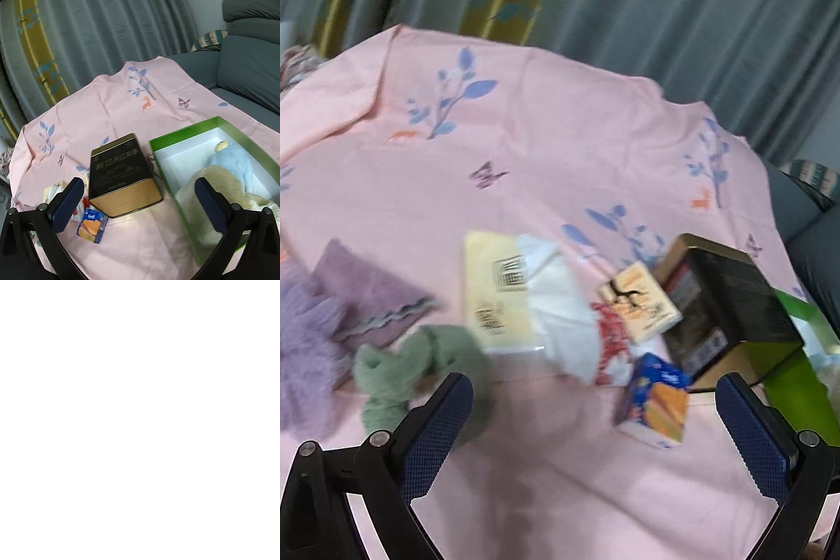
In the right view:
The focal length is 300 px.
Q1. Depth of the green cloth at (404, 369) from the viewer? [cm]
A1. ~15.7 cm.

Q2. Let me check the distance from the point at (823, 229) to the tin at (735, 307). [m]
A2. ~0.838 m.

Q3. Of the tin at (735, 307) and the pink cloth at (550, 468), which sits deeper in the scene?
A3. The tin.

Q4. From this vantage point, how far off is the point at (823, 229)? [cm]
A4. ~68.0 cm.

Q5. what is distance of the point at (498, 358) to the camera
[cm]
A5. ~19.3 cm.

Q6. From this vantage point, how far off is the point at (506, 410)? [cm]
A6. ~20.5 cm.

